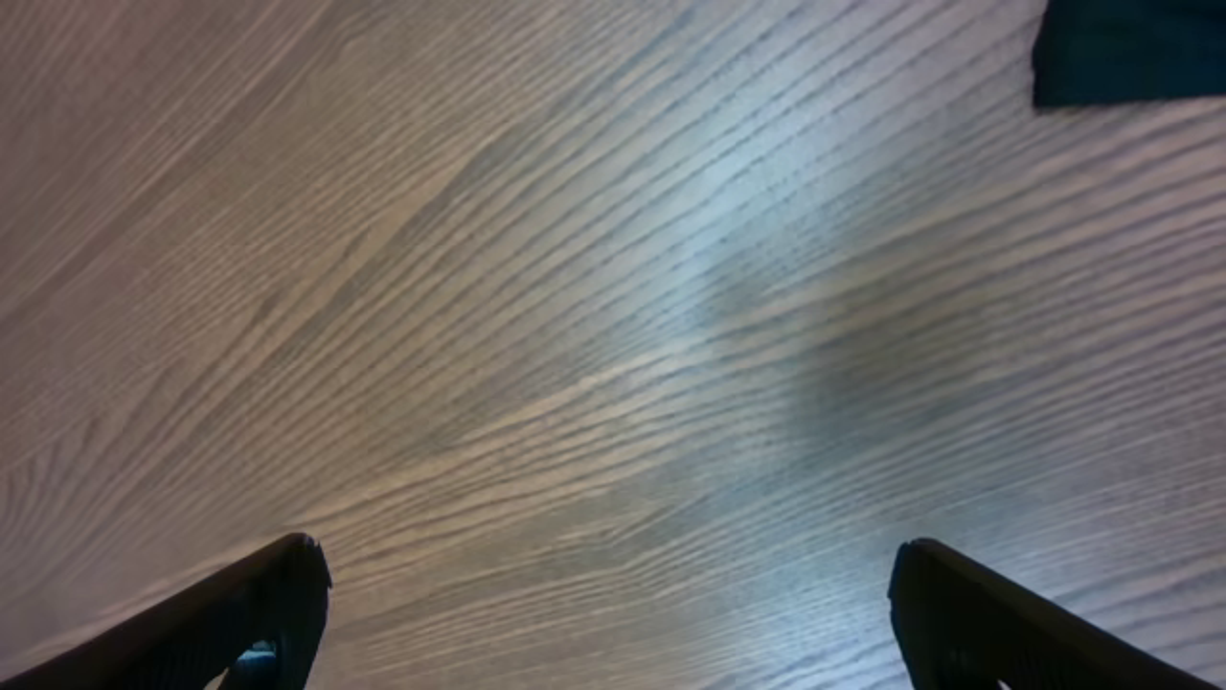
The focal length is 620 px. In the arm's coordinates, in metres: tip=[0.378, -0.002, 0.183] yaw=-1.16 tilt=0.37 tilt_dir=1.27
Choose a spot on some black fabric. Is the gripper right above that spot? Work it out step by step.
Black fabric: at (1125, 50)
Where the gripper would land: (732, 343)
Error right in the picture ≈ 0.128 m
Error up in the picture ≈ 0.112 m
Picture right, in the arm's axes = (cos(yaw), sin(yaw)) = (cos(-1.16), sin(-1.16)) = (0.399, -0.917)
Picture up, in the arm's axes = (-sin(yaw), cos(yaw)) = (0.917, 0.399)
Move = error right · picture right + error up · picture up = 0.128 · (0.399, -0.917) + 0.112 · (0.917, 0.399) = (0.154, -0.073) m
Goal = tip + move = (0.378, -0.002) + (0.154, -0.073) = (0.532, -0.075) m
Length of the move = √(0.154² + (-0.073)²) = 0.170 m
Lined up (within 0.02 m)? 0.170 ≥ 0.02, so no
